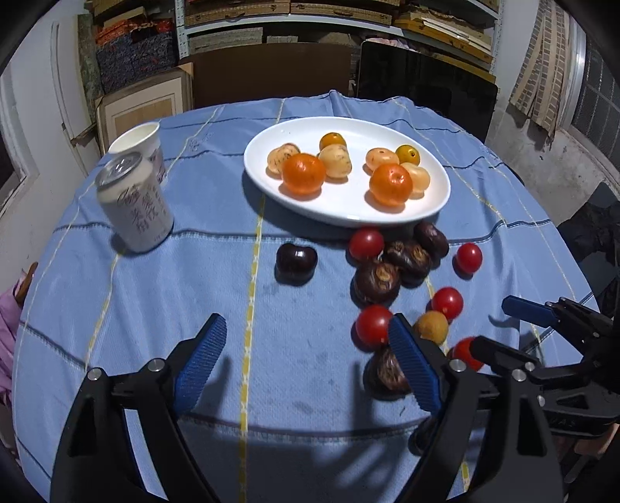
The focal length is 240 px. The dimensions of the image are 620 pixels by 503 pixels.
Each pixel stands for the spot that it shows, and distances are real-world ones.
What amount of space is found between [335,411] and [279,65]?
4.373 feet

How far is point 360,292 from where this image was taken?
175mm

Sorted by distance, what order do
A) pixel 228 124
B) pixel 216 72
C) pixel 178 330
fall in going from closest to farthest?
pixel 178 330
pixel 228 124
pixel 216 72

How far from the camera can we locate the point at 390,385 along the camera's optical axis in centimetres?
12.8

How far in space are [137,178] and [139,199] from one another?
0.019 m

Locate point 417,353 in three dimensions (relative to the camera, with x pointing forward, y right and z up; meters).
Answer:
(0.080, 0.043, -0.038)

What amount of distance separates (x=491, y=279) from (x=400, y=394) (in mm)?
172

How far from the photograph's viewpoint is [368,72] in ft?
8.282

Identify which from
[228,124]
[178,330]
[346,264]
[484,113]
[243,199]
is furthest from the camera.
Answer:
[484,113]

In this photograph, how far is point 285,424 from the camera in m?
0.128

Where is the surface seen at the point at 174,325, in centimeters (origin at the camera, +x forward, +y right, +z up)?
(16.4, -10.6, -5.6)

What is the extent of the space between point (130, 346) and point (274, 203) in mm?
200

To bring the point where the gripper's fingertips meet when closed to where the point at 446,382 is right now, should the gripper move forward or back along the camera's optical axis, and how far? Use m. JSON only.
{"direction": "back", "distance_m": 0.067}

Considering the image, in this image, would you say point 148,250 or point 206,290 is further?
point 148,250

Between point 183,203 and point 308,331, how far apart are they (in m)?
0.206

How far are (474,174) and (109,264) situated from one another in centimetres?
54.1

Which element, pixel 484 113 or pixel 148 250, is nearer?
pixel 148 250

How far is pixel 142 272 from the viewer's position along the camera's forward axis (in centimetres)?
19.1

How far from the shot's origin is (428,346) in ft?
0.272

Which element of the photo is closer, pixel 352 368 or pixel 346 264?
pixel 352 368

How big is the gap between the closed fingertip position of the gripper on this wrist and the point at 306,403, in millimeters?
65

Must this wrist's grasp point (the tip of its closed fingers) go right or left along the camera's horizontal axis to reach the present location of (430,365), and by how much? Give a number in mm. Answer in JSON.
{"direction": "right", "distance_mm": 45}

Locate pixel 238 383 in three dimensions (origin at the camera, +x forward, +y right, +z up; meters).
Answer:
(0.143, -0.047, -0.089)

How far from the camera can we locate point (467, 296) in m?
0.191

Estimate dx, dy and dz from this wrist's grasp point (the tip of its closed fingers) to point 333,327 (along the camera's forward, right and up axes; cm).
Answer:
(4.3, 2.1, -1.9)

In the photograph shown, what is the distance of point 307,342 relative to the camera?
0.166 m

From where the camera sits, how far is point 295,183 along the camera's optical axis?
0.227 meters
